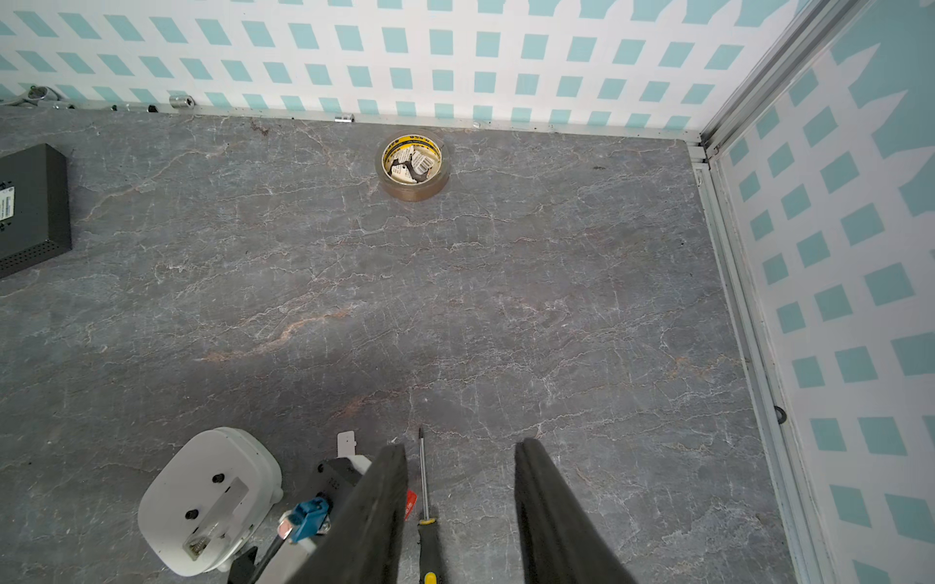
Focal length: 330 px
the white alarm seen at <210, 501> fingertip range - 32.1 cm
